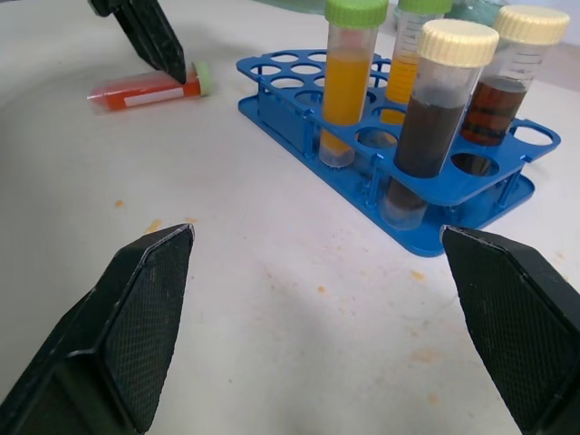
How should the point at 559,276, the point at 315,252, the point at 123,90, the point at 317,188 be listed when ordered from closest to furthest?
the point at 559,276 → the point at 315,252 → the point at 317,188 → the point at 123,90

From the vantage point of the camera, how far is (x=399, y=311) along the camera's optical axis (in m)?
0.19

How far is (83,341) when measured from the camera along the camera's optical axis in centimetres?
5.6

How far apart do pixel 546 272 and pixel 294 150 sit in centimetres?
23.5

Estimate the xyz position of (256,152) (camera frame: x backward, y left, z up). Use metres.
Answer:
(-0.301, 0.025, 0.055)

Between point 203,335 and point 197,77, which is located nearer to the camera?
point 203,335

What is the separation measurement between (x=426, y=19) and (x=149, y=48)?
0.24 meters

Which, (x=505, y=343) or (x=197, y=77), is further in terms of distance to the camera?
(x=197, y=77)

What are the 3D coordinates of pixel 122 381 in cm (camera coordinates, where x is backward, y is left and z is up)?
(-6.0, 2.8, -2.8)

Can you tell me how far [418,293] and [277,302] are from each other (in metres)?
0.08

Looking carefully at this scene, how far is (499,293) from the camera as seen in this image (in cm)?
7.5

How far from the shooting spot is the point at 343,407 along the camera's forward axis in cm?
15.5

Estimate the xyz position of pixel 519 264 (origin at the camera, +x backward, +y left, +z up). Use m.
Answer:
(-0.071, -0.047, -0.009)

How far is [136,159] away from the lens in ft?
0.94

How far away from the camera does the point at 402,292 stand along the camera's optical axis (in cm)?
19.9

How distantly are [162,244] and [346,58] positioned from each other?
17.8 centimetres

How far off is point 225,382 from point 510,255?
0.435 ft

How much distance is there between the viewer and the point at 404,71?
0.825 ft

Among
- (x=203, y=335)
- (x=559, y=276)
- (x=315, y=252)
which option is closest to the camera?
(x=559, y=276)

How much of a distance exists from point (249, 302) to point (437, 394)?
0.10 metres

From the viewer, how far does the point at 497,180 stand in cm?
20.4

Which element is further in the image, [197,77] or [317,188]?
[197,77]

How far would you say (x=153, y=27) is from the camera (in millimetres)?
312
